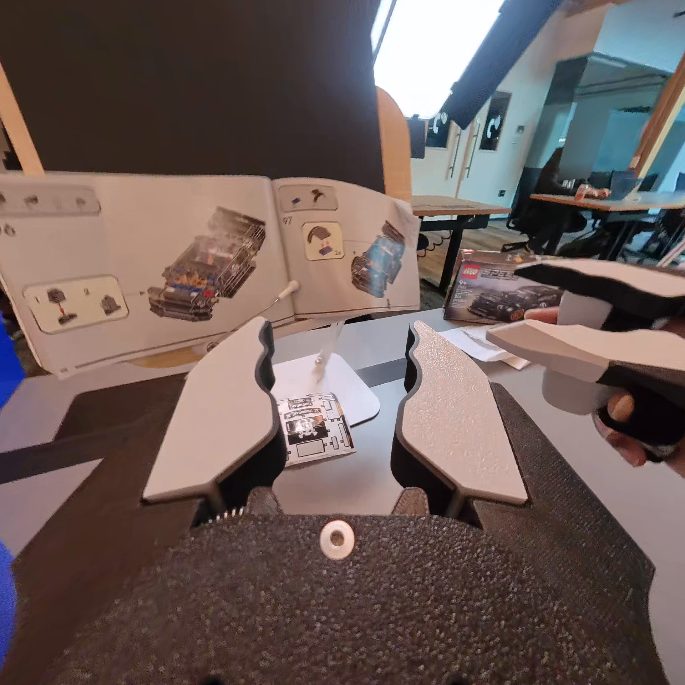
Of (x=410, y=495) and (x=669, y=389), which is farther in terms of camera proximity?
(x=669, y=389)

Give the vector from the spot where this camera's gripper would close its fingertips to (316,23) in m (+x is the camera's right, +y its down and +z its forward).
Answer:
(-0.021, -0.275, 0.113)

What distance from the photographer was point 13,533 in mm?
260

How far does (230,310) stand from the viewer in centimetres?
24.4

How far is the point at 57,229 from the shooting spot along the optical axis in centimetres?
18.0

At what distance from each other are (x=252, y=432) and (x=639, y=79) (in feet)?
24.765

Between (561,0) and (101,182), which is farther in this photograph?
(561,0)

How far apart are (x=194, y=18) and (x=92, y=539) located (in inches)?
12.59

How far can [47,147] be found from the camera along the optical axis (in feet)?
0.594

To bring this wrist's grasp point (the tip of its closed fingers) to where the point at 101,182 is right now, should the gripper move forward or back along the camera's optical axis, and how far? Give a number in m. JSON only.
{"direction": "forward", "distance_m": 0.047}

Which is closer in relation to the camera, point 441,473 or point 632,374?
point 441,473

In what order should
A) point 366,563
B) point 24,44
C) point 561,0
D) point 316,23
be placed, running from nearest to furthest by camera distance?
point 366,563
point 24,44
point 316,23
point 561,0

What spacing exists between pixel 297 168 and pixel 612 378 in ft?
0.910

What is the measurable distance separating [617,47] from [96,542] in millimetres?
7310

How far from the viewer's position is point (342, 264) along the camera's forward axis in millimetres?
272

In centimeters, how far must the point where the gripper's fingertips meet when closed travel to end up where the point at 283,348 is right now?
40.2

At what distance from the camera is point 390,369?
489 millimetres

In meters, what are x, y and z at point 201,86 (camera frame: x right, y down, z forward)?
(-0.106, -0.193, 0.217)

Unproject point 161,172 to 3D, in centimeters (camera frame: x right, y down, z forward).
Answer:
(-13.3, -12.5, 21.1)

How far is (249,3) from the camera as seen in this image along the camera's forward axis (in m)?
0.227

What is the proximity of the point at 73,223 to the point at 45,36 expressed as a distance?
0.355 feet

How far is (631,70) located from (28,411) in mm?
7700

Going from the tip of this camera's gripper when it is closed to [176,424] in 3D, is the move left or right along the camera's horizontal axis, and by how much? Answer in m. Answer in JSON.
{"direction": "left", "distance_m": 0.041}

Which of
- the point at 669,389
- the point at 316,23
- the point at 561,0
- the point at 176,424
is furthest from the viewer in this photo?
the point at 561,0

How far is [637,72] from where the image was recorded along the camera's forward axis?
4.488 m

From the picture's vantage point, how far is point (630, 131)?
4202 mm

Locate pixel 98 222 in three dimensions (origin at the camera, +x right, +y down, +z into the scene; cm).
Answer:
(-16.3, -8.0, 19.2)
